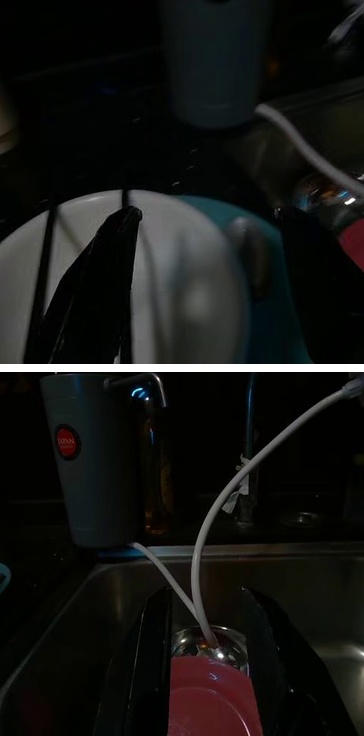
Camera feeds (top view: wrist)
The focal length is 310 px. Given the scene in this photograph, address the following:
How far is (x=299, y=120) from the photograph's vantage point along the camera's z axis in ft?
1.380

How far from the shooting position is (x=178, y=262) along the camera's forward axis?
204mm

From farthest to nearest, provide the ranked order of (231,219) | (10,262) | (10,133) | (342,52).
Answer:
(342,52) > (10,133) > (231,219) > (10,262)

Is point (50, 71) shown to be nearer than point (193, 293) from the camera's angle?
No

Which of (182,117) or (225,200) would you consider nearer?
(225,200)

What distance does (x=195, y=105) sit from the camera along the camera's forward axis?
1.201 ft

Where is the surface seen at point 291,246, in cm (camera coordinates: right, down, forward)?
(3.3, 1.9, 9.2)

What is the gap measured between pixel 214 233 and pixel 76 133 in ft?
0.861

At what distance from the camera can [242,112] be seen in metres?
0.368

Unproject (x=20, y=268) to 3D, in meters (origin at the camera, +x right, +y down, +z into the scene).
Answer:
(-0.095, 0.051, 0.182)

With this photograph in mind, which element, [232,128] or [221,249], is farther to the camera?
[232,128]

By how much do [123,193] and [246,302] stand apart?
106 mm

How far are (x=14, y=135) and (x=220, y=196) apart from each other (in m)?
0.257

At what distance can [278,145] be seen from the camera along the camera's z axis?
416mm

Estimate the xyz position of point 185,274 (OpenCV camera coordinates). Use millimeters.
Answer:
(2, 61, 202)

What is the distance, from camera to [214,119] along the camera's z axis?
14.45 inches

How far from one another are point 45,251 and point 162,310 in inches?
3.28

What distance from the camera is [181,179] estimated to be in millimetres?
316

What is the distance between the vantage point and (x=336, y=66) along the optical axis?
0.477 meters

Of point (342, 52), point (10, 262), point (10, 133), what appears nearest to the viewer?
point (10, 262)

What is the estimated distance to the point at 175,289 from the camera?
0.675 ft

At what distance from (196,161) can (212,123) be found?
0.202 feet

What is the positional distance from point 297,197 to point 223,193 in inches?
9.11
